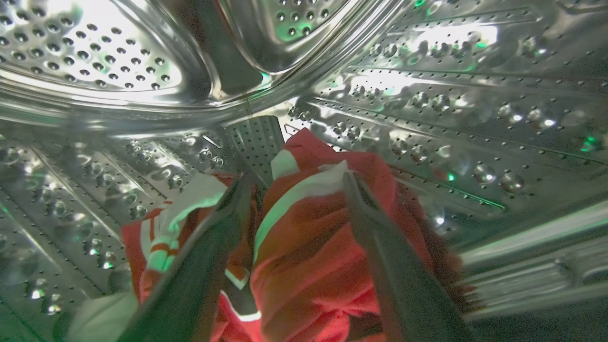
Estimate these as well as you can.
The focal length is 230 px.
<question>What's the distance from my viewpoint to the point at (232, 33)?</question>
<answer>257 millimeters</answer>
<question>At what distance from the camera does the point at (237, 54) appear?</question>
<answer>280 millimeters</answer>
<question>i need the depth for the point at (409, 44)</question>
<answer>247 millimeters</answer>
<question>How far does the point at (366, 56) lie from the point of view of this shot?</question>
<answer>279 millimeters</answer>
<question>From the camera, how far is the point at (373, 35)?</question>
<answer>273 millimeters</answer>
